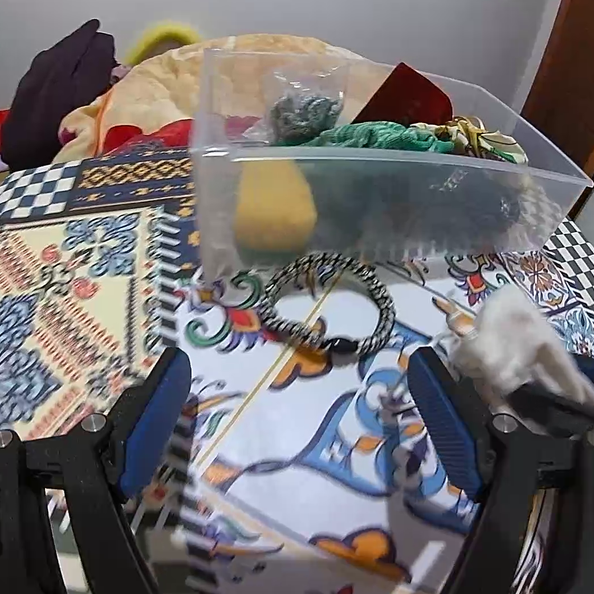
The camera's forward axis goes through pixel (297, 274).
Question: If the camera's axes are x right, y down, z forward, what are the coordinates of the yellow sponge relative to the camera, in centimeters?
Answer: (-1.0, -2.2, 14.9)

